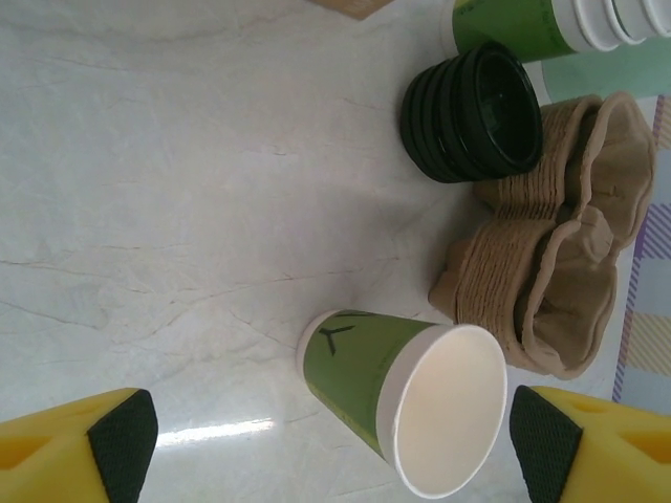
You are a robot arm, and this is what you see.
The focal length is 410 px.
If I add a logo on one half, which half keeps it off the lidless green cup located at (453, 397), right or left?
left

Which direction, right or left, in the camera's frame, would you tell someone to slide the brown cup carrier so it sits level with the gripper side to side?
left

